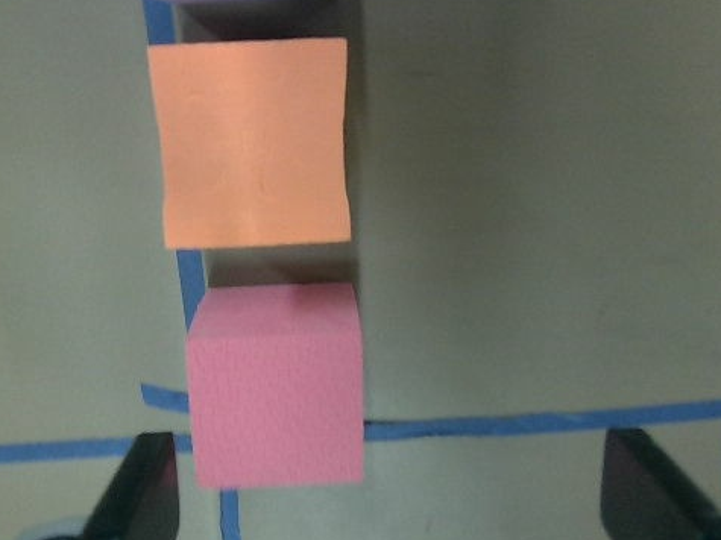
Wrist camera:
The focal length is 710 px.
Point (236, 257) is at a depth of 28.6 cm.
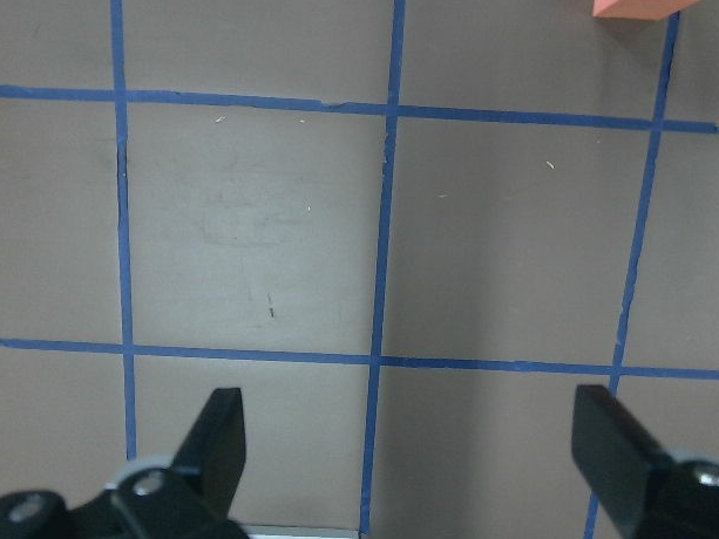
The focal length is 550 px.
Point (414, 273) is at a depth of 52.0 cm.
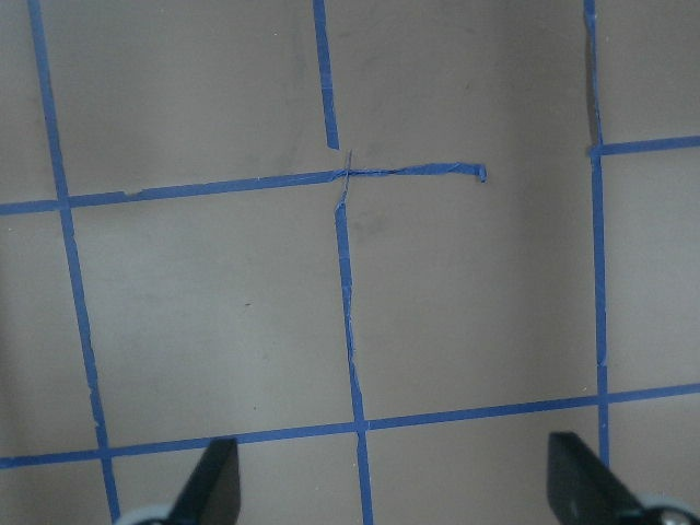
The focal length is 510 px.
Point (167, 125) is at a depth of 44.6 cm.
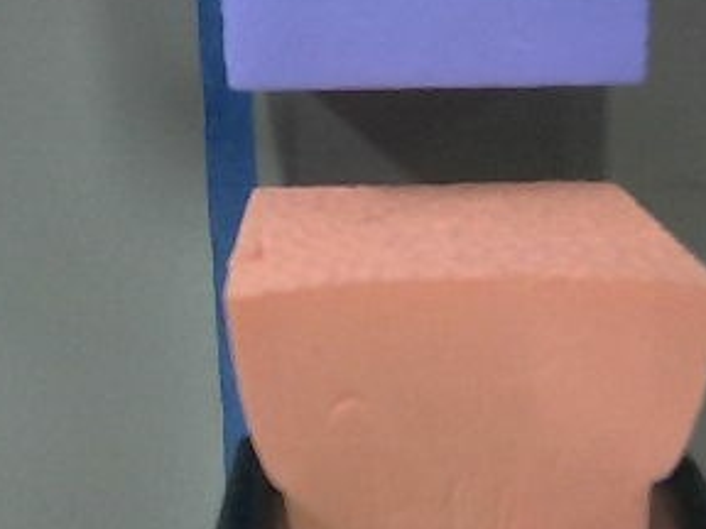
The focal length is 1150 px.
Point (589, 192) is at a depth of 17.5 cm.
